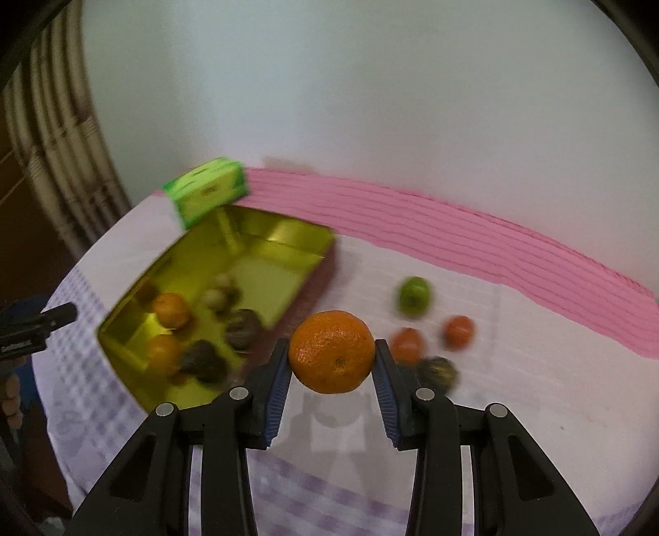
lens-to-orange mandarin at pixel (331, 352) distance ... 100 millimeters
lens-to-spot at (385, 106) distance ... 307 millimeters
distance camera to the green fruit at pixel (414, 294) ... 218 millimeters
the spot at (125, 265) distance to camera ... 317 millimeters
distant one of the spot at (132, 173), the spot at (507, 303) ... the spot at (132, 173)
